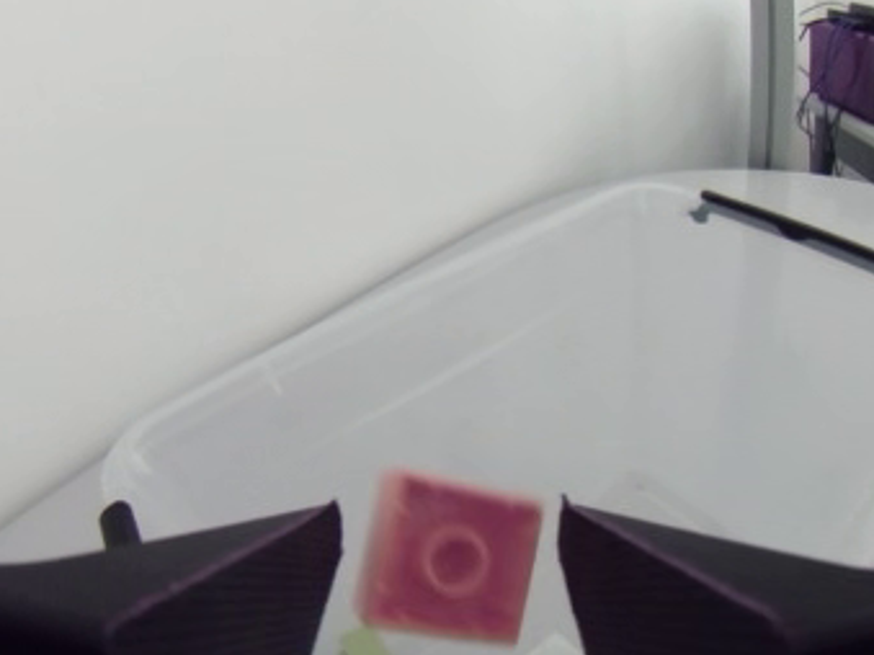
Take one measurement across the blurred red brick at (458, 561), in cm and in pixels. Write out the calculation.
Real span: about 2.8 cm
Edge pixels: (368, 544), (529, 576)
Apparent span = sqrt((529 - 368)^2 + (576 - 544)^2) = 164 px
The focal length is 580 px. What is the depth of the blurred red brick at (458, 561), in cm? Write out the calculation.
Depth = focal length * real span / apparent span = 580 * 2.8 / 164 = 9.9 cm
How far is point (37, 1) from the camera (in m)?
0.283
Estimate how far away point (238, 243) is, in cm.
48.8
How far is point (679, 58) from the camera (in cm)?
89.4
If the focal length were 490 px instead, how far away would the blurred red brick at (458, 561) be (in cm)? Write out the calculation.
Depth = focal length * real span / apparent span = 490 * 2.8 / 164 = 8.4 cm
